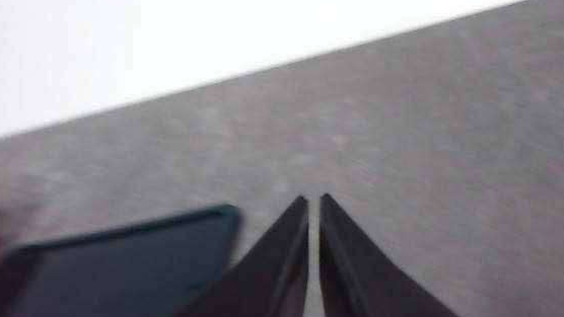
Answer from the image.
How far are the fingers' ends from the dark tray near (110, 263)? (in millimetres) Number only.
367
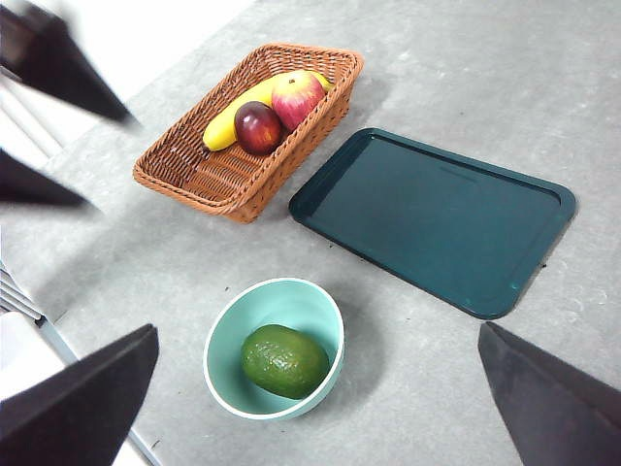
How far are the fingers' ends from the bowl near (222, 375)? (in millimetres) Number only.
262
